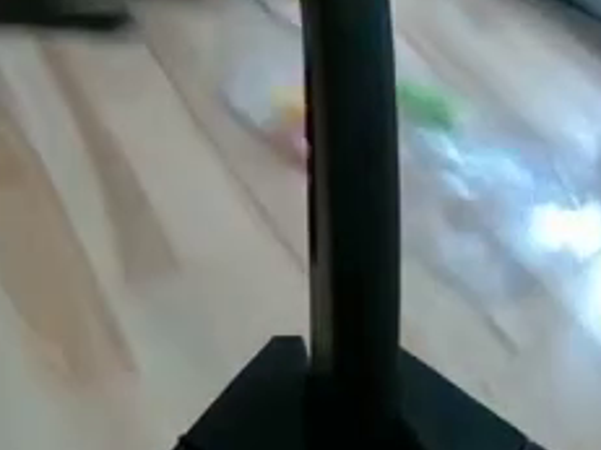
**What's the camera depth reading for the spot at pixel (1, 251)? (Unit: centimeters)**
40.6 centimetres

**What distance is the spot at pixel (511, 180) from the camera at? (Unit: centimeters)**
51.8 centimetres

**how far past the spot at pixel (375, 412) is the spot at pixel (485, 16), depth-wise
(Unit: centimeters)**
59.6 centimetres

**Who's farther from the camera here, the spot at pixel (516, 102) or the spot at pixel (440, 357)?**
The spot at pixel (516, 102)

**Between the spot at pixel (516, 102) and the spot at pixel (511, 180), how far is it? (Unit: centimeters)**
9.5 centimetres

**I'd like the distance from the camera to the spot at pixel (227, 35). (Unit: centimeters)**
59.2 centimetres

